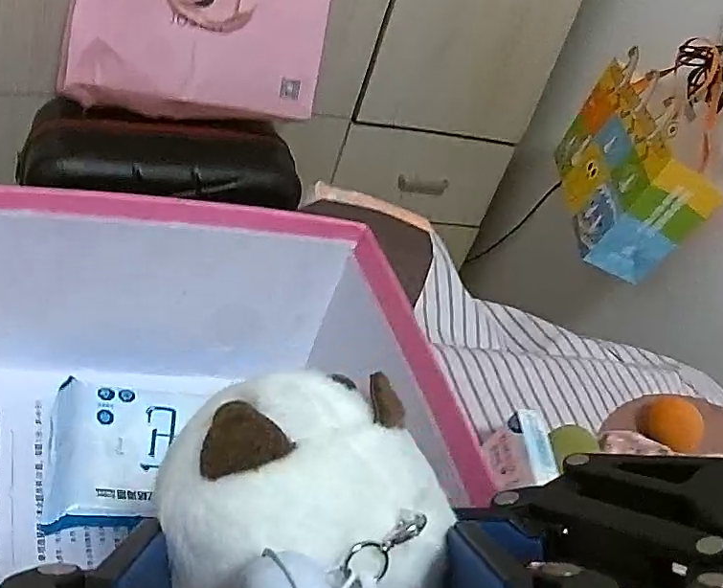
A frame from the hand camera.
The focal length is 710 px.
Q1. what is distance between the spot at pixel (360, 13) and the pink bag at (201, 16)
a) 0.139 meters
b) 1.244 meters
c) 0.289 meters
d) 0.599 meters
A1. c) 0.289 meters

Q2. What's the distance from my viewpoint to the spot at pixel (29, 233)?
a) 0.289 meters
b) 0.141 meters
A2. a) 0.289 meters

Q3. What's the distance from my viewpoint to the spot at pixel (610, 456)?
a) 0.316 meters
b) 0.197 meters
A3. b) 0.197 meters

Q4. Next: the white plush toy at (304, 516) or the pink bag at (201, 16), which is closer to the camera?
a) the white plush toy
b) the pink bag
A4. a) the white plush toy

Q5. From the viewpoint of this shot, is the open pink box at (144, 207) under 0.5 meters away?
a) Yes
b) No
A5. a) Yes

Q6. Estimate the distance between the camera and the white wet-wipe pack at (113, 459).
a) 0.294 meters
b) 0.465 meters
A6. a) 0.294 meters

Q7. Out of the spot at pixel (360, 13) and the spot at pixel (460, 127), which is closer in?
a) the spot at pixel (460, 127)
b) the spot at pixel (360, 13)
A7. b) the spot at pixel (360, 13)

